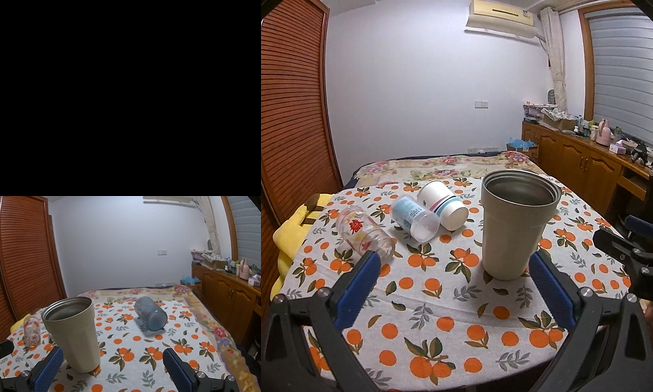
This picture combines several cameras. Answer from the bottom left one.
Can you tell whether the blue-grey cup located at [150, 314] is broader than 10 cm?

No

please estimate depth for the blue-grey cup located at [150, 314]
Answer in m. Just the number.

0.294

